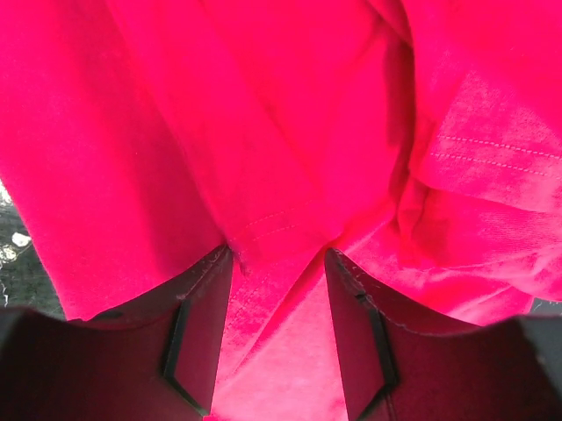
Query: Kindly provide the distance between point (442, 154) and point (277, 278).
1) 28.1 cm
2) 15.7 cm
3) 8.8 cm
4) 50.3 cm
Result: 3)
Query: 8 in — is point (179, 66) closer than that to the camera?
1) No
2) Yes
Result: 2)
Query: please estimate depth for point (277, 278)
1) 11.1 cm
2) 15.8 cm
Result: 2)
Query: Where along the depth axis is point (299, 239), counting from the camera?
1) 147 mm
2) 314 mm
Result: 1)
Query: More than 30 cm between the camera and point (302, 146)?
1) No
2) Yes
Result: 1)
